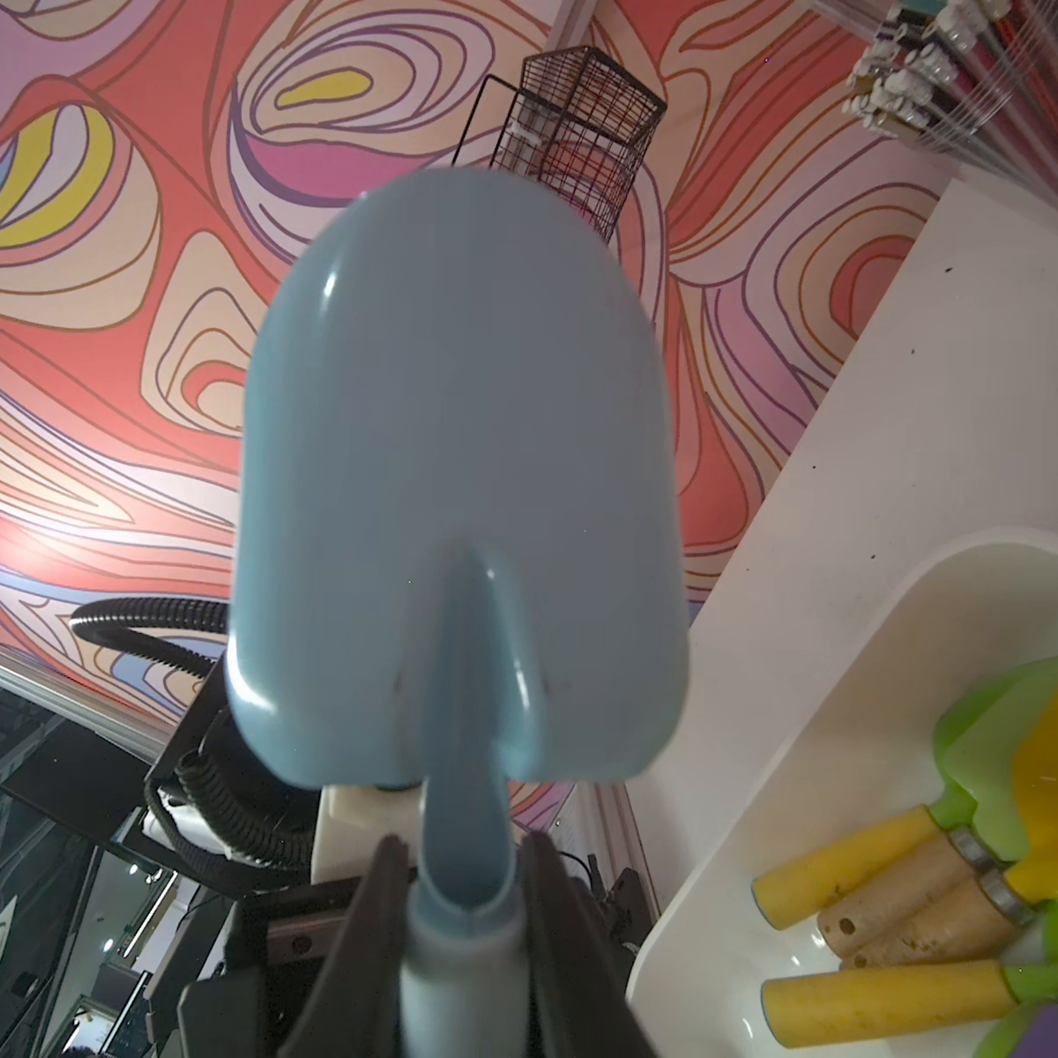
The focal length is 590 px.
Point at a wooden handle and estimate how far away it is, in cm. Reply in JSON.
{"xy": [865, 1004], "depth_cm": 26.3}
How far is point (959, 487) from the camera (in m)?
0.382
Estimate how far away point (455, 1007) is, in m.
0.076
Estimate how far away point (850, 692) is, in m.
0.312
